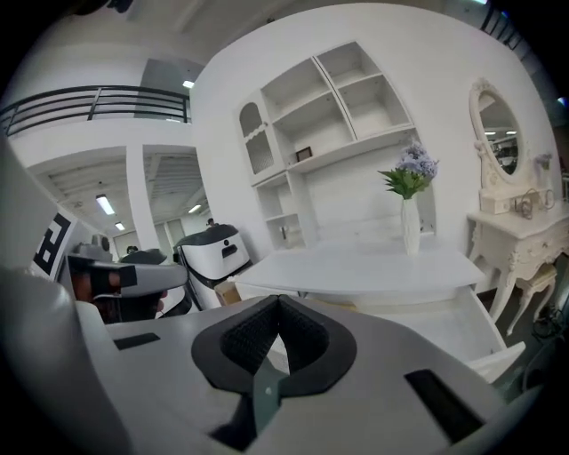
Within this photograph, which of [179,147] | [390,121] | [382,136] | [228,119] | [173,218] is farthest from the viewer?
[173,218]

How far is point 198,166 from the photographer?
2.351 metres

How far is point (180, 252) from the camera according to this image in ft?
3.207

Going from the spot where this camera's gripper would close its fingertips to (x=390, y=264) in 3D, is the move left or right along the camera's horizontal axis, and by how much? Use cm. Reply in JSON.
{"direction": "right", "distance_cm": 39.5}

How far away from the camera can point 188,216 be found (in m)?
4.955

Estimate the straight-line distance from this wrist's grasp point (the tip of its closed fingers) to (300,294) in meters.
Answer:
0.432

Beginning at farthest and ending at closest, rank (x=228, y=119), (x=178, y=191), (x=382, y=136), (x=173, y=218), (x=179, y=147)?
(x=173, y=218) → (x=178, y=191) → (x=179, y=147) → (x=228, y=119) → (x=382, y=136)

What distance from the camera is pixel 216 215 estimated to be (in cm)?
164.8

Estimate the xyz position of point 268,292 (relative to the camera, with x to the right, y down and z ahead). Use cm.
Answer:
(-6.3, 27.3, 53.5)

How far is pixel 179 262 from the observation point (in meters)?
1.040

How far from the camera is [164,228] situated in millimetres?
4258

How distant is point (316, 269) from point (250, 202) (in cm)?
95.9

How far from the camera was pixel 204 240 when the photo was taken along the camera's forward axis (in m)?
0.967

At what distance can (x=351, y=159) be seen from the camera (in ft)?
2.450

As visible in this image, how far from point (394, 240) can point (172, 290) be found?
133.5cm

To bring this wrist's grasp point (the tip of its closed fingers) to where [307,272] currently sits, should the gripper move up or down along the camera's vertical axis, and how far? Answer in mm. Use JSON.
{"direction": "down", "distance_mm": 136}

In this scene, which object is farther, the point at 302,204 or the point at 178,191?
the point at 178,191

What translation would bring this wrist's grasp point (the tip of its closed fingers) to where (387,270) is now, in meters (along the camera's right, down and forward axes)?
(0.359, 0.090, 0.270)

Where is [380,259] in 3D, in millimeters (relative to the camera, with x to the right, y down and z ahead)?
(389, 122, 459)

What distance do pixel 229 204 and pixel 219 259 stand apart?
69.3 centimetres

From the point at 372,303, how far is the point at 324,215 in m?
0.654

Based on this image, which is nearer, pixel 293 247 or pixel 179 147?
pixel 293 247

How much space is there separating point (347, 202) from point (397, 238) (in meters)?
0.389

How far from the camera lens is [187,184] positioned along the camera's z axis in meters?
2.976

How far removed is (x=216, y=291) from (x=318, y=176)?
103.1 centimetres

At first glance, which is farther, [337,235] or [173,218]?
[173,218]

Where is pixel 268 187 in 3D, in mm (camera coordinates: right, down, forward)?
(-108, -316, 997)
